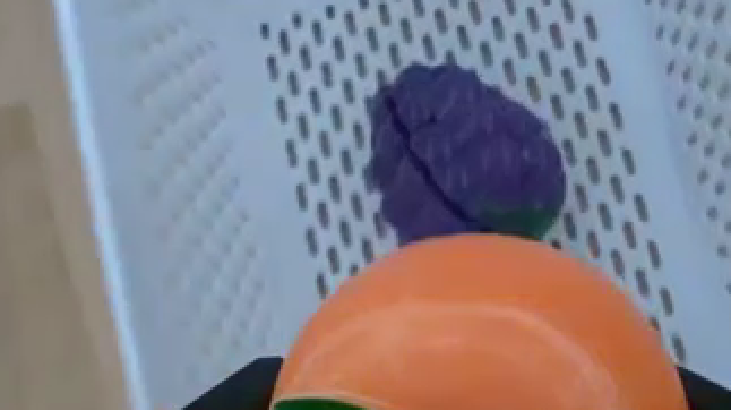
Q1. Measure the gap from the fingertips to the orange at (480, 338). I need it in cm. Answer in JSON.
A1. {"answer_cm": 3.5}

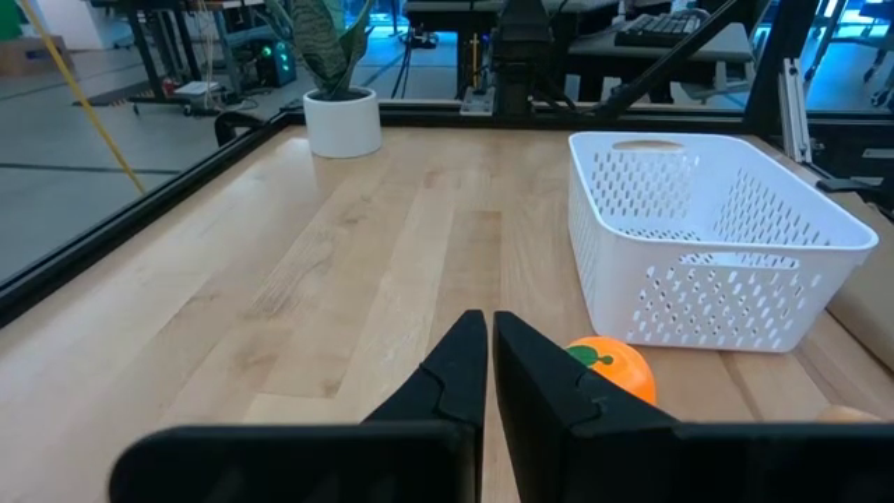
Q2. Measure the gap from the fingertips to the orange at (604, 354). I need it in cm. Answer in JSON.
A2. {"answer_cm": 14.4}

